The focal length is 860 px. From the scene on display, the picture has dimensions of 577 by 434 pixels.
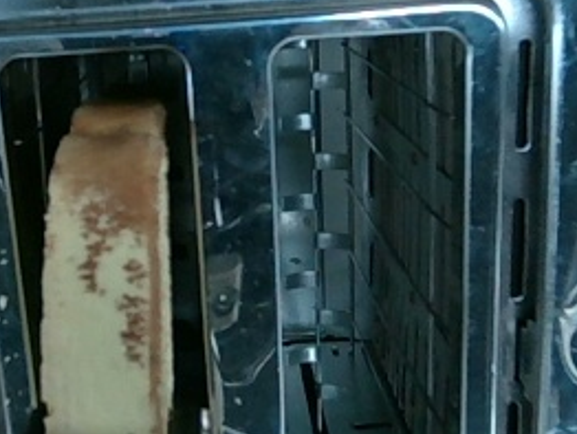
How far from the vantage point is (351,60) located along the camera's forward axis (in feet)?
0.875

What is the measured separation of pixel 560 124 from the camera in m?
0.169

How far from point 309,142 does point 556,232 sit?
0.111m

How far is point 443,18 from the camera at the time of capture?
16.1 cm

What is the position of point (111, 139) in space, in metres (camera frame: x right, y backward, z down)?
(-0.032, -0.149, -0.014)

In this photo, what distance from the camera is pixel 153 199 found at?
141 mm

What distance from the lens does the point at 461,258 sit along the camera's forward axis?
7.20 inches

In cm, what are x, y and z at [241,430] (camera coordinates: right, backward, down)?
(-1.0, -18.3, 4.5)

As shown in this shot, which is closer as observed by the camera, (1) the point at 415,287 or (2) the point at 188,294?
(2) the point at 188,294

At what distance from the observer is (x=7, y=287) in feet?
0.557

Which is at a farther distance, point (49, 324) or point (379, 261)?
point (379, 261)

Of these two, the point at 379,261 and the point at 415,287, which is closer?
the point at 415,287

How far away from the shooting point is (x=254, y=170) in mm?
166

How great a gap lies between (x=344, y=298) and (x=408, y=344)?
58 millimetres

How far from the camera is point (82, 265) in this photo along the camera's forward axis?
136 mm

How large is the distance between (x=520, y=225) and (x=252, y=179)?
55 millimetres

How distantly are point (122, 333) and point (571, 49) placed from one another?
0.318 feet

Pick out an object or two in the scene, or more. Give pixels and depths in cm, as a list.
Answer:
- slice [109,276]: 13.6 cm
